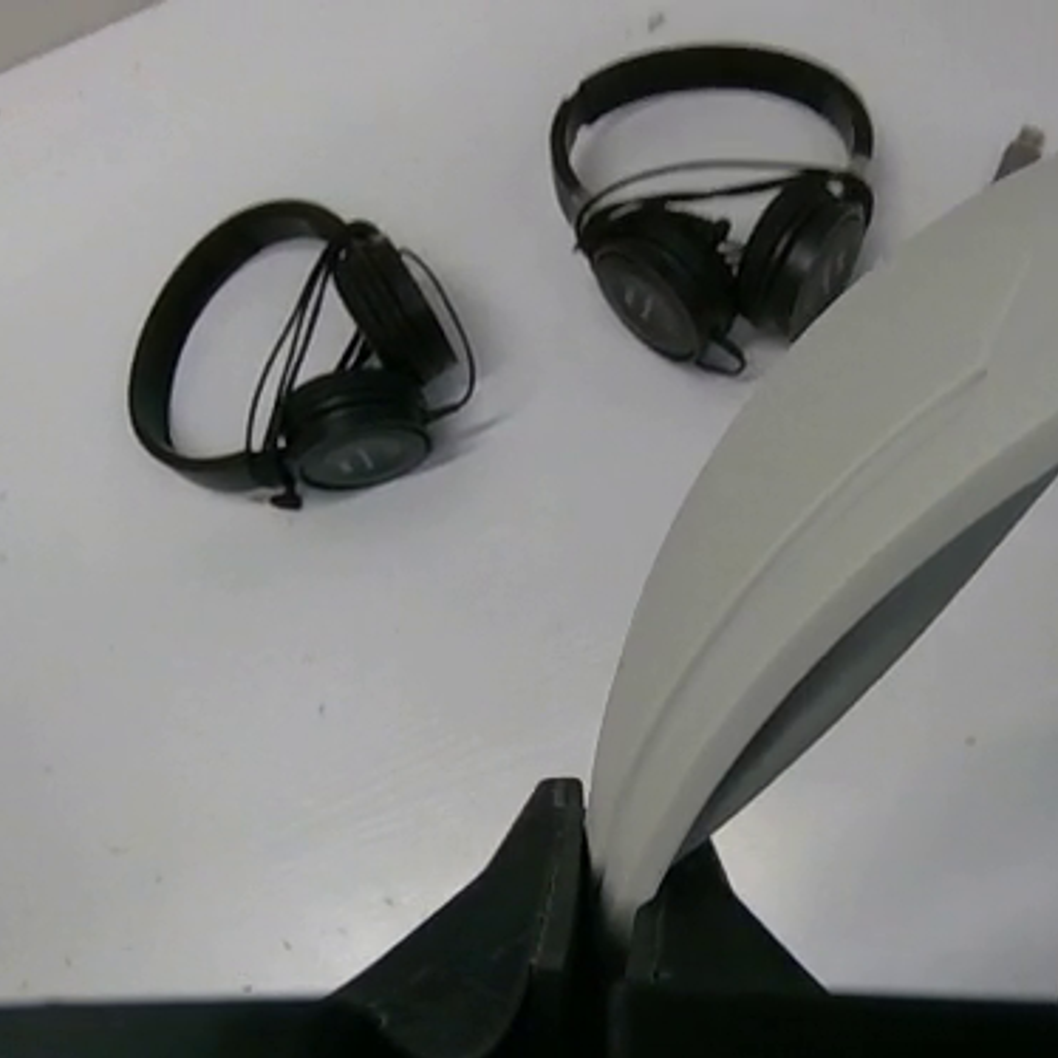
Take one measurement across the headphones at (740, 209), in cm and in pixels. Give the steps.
Actual size: about 14.1 cm
Opposite edges: (564, 209), (869, 209)
Size in pixels = 869 - 564 = 305 px
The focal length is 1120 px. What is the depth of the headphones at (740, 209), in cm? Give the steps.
Distance = focal length * actual size / size in pixels = 1120 * 14.1 / 305 = 51.8 cm
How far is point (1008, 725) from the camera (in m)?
0.492
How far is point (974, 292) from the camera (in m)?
0.098
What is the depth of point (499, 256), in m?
0.565
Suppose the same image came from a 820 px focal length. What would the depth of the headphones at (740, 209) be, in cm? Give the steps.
Distance = focal length * actual size / size in pixels = 820 * 14.1 / 305 = 37.9 cm
